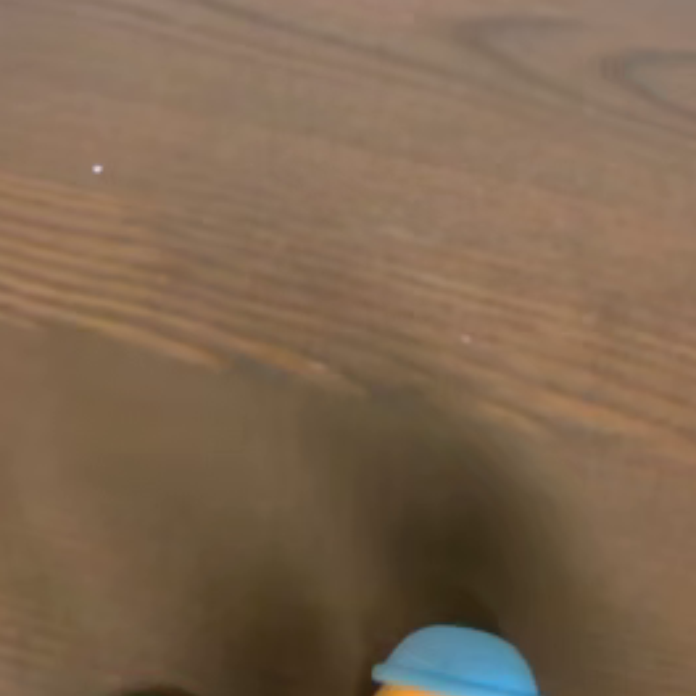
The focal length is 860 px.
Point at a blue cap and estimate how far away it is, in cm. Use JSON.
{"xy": [452, 663], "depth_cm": 25.4}
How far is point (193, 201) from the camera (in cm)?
39.1
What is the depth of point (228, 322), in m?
0.361
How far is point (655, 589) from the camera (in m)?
0.326
